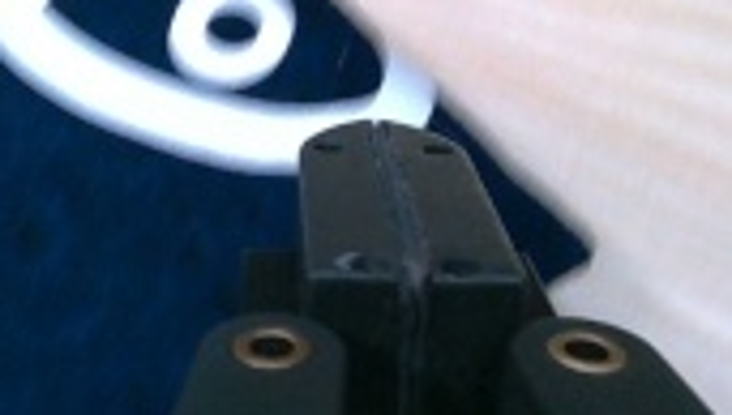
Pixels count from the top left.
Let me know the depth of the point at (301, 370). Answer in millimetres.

69 millimetres from the camera.

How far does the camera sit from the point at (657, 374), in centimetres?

I'd estimate 7.0 centimetres.

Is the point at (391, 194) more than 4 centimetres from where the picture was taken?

yes

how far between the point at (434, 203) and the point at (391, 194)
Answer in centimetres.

They're about 0.4 centimetres apart.

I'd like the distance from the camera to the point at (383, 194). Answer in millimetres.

It's about 90 millimetres away.

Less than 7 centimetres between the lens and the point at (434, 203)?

no

